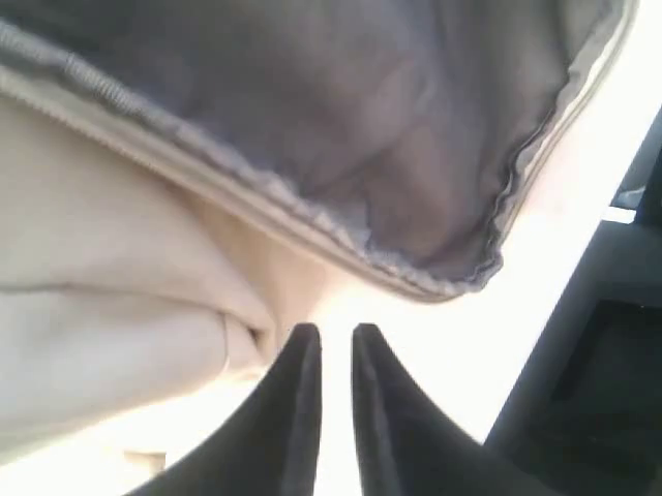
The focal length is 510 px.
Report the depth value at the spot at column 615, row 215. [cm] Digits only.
51.3

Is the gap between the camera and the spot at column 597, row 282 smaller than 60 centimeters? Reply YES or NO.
YES

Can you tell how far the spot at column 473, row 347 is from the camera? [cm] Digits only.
26.7

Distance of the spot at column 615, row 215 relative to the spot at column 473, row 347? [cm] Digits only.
33.2

